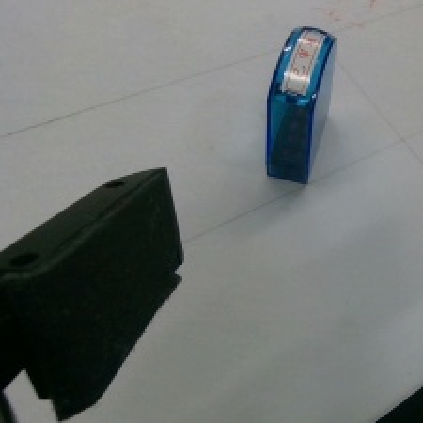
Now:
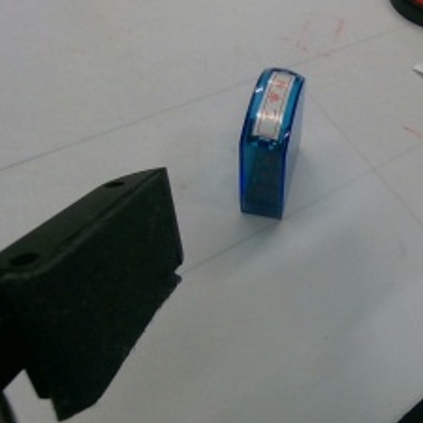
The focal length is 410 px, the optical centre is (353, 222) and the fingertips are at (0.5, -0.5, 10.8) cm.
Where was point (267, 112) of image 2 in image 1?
[296, 68]
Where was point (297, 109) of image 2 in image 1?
[326, 71]
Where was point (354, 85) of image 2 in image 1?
[386, 56]
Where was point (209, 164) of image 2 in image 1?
[237, 127]
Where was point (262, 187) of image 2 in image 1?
[288, 150]
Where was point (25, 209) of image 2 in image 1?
[60, 163]
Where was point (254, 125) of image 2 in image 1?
[282, 81]
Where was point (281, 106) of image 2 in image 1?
[310, 63]
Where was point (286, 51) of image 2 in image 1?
[319, 21]
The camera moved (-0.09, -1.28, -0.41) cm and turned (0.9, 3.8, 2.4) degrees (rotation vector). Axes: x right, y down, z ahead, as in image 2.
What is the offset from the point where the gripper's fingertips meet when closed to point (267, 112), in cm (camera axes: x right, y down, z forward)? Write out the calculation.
In image 1: (296, 68)
Lens distortion: small
Without the rotation = (296, 68) rotated by (-0.9, -3.8, -2.4) degrees = (262, 77)
Disparity in y = 77 - 112 = -35 px
Pixels from centre = 77 - 222 = -145 px
Depth = (focal length * move down - pixels from centre * move ahead) / disparity = (410 * (-1.28) - (-145) * (-0.41)) / (-35) = (-524.8 - 59.45) / (-35) = -584.25 / (-35) = 16.7 cm
Right of the camera = (x - centre x) * depth / focal length = (267 - 353) * 16.7 / 410 = -3.5 cm
Down from the camera = (y - centre y) * depth / focal length = (112 - 222) * 16.7 / 410 = -4.5 cm
Offset = (right, down, depth) - fingertips = (-3.5, -4.5, 16.7) - (0.5, -0.5, 10.8) = (-4.0, -4.0, 5.9) cm
Would the fingertips close on that exact spot? no
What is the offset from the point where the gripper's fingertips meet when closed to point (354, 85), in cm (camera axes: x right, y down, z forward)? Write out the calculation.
In image 1: (386, 56)
Lens distortion: small
Without the rotation = (386, 56) rotated by (-0.9, -3.8, -2.4) degrees = (352, 63)
Disparity in y = 63 - 85 = -22 px
Pixels from centre = 63 - 222 = -159 px
Depth = (focal length * move down - pixels from centre * move ahead) / disparity = (410 * (-1.28) - (-159) * (-0.41)) / (-22) = (-524.8 - 65.19) / (-22) = -589.99 / (-22) = 26.8 cm
Right of the camera = (x - centre x) * depth / focal length = (354 - 353) * 26.8 / 410 = 0.1 cm
Down from the camera = (y - centre y) * depth / focal length = (85 - 222) * 26.8 / 410 = -9.0 cm
Offset = (right, down, depth) - fingertips = (0.1, -9.0, 26.8) - (0.5, -0.5, 10.8) = (-0.4, -8.5, 16.0) cm
Would the fingertips close on that exact spot? no
